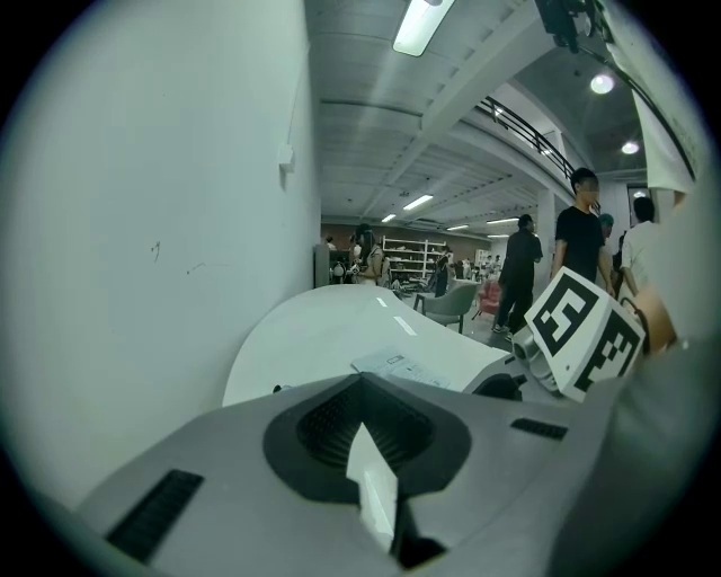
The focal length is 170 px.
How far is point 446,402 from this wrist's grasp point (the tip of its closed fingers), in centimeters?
5.7

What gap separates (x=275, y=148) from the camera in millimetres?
450

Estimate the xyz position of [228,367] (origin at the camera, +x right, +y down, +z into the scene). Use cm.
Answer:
(-26.6, 15.7, 27.8)

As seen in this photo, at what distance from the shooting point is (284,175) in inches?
23.31

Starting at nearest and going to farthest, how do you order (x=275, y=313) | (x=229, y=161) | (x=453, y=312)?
1. (x=229, y=161)
2. (x=275, y=313)
3. (x=453, y=312)

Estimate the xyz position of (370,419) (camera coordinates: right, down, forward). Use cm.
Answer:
(0.7, 8.0, 9.1)

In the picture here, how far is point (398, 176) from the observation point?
2.652 metres

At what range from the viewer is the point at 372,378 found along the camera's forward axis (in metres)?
0.100

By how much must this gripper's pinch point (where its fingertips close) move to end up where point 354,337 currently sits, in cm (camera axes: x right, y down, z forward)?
(-2.0, 6.4, 30.5)

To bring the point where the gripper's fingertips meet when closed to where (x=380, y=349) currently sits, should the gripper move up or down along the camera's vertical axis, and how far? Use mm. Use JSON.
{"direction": "down", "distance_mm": 78}

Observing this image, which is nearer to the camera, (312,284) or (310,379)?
(310,379)

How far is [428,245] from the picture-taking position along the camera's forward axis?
4.707 meters

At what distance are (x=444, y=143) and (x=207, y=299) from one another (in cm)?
251.0

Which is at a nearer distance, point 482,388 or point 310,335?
point 482,388

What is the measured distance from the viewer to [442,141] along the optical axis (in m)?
1.474

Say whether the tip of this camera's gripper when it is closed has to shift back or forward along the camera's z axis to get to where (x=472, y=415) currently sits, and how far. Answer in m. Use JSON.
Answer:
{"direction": "back", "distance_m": 0.062}

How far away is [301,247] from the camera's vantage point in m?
1.063

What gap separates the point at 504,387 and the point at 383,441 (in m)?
0.154

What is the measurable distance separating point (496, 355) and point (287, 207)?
92.2 centimetres

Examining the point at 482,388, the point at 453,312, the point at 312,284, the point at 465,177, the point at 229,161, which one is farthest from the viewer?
the point at 465,177

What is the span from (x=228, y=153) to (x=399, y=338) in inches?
22.44

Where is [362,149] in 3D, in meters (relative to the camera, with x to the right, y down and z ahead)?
(0.048, -2.129, 2.122)

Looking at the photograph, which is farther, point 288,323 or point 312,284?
point 312,284

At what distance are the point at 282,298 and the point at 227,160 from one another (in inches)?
21.24

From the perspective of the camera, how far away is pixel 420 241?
4.727 meters

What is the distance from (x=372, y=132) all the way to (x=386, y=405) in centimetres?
269.0

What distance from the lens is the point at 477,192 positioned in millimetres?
3001
